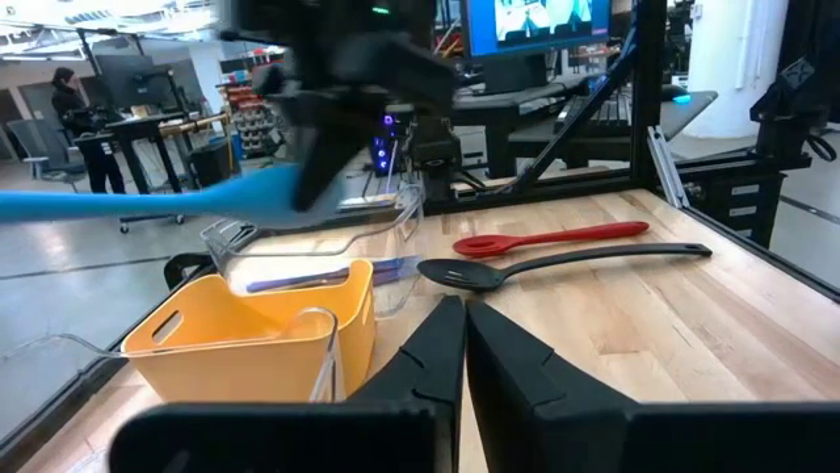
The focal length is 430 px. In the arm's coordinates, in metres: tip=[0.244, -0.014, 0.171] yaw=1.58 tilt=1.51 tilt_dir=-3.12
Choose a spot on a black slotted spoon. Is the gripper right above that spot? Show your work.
Black slotted spoon: at (474, 276)
Where the gripper would land: below the image
Error right in the image ~ 0.020 m
Error up in the image ~ 0.345 m
Image right, in the arm's axes = (cos(yaw), sin(yaw)) = (cos(1.58), sin(1.58)) = (-0.009, 1.000)
Image up, in the arm's axes = (-sin(yaw), cos(yaw)) = (-1.000, -0.009)
Move = error right * image right + error up * image up = 0.020 * (-0.009, 1.000) + 0.345 * (-1.000, -0.009) = (-0.345, 0.017) m
Target = tip + move = (0.244, -0.014) + (-0.345, 0.017) = (-0.101, 0.003) m
Length of the move = sqrt((-0.345)**2 + 0.017**2) = 0.345 m
Lined up (within 0.02 m)? 0.345 >= 0.02, so no
